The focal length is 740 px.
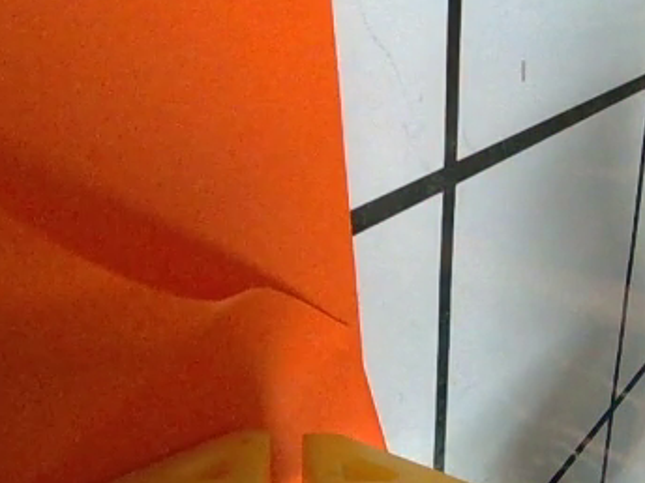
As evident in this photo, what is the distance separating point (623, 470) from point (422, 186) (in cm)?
19.0

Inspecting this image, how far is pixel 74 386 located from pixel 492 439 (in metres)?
0.113

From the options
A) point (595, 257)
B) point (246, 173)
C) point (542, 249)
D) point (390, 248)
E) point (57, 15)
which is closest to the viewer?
point (57, 15)

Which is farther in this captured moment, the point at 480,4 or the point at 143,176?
the point at 480,4

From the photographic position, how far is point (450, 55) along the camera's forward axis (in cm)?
11.4

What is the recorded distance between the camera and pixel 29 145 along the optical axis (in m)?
0.062

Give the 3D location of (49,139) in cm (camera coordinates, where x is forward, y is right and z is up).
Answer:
(6.4, -2.4, 0.9)

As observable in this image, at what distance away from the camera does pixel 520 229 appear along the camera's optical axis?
15.0 cm

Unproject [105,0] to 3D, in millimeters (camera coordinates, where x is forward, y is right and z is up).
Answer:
(65, -20, 22)

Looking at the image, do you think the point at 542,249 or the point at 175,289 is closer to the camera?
the point at 175,289

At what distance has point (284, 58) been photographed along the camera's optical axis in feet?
0.275

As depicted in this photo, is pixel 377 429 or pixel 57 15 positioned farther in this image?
pixel 377 429

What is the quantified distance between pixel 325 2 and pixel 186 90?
24 millimetres

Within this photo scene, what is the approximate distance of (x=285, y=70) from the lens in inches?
3.33

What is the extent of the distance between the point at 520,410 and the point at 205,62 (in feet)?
0.412

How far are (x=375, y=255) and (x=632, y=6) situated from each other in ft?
0.337

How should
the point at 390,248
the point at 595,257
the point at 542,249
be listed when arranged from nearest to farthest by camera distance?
the point at 390,248 → the point at 542,249 → the point at 595,257

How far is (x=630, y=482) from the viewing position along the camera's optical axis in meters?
0.276

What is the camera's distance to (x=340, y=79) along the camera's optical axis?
0.312 feet

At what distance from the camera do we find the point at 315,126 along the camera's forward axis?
9.1 cm

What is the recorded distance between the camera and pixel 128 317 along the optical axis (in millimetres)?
75

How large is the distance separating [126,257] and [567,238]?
12.2 cm

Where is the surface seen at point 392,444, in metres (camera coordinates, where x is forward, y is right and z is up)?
(0.129, 0.012, -0.034)
